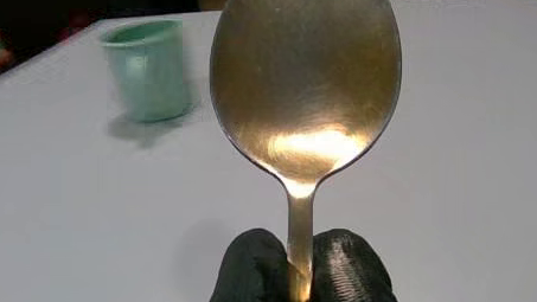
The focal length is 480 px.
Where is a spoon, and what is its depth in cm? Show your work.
Position in the image: (306, 74)
Edges: (210, 71), (372, 145)
Size in pixels = sqrt((372 - 210)^2 + (145 - 71)^2) = 178 px
Actual size: about 4.2 cm
Distance = focal length * actual size / size in pixels = 480 * 4.2 / 178 = 11.3 cm
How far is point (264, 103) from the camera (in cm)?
11.3
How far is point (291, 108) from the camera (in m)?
0.112
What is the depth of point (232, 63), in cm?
11.4
